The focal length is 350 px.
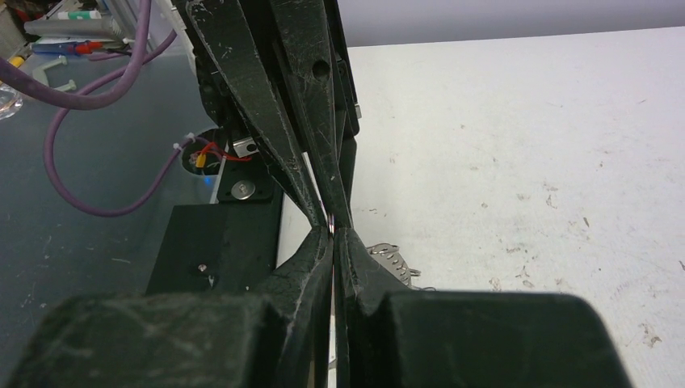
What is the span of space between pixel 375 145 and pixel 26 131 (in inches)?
21.82

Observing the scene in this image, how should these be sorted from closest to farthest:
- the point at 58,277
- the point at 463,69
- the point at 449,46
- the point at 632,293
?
the point at 632,293 < the point at 58,277 < the point at 463,69 < the point at 449,46

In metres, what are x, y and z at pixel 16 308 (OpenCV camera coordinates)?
(-0.343, 0.122, 0.368)

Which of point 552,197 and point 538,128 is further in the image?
point 538,128

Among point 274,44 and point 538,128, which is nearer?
point 274,44

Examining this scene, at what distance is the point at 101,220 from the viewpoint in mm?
434

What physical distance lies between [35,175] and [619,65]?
2.969 feet

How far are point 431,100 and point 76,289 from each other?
1.700 ft

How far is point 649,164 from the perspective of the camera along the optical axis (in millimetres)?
433

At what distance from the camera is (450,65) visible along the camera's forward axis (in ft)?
1.930

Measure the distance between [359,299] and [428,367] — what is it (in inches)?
1.72

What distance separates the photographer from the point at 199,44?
163 millimetres

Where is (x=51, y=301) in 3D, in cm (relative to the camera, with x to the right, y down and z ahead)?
(-30.9, 11.5, 37.0)

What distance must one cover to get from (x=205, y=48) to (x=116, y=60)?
64.4 cm

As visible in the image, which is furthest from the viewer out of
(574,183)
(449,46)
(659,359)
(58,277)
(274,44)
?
(449,46)

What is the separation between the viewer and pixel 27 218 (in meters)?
0.442

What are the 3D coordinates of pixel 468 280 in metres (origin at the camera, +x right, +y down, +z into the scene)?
(0.131, 0.089, 0.356)

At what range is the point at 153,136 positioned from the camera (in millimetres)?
523

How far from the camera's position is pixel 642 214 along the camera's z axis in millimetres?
390

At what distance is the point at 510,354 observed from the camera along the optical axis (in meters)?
0.031

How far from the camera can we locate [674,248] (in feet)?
1.193

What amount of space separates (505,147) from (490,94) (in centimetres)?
11.5
